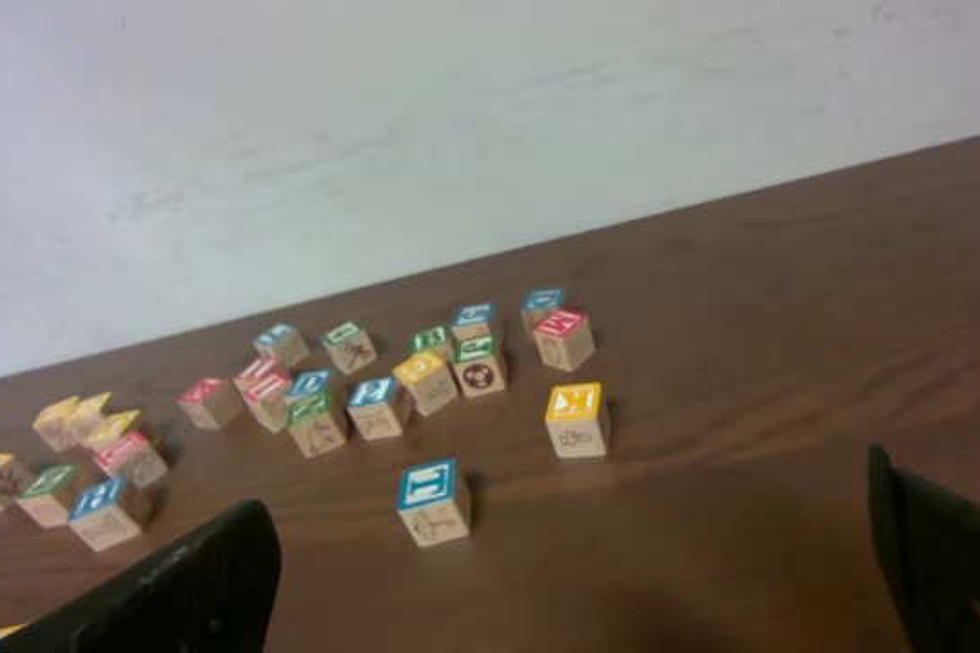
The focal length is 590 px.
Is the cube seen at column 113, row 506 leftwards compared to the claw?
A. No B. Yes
B.
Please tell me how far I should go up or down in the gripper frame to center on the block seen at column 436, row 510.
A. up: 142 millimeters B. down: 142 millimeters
B.
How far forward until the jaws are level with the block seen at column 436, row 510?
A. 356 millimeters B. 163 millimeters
B.
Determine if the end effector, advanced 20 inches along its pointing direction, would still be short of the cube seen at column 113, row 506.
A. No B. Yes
A.
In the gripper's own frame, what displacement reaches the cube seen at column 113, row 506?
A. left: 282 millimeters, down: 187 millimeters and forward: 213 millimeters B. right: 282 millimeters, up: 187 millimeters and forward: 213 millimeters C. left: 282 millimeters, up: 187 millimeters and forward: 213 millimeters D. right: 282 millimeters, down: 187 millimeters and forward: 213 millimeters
A.
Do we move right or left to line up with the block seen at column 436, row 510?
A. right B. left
B.
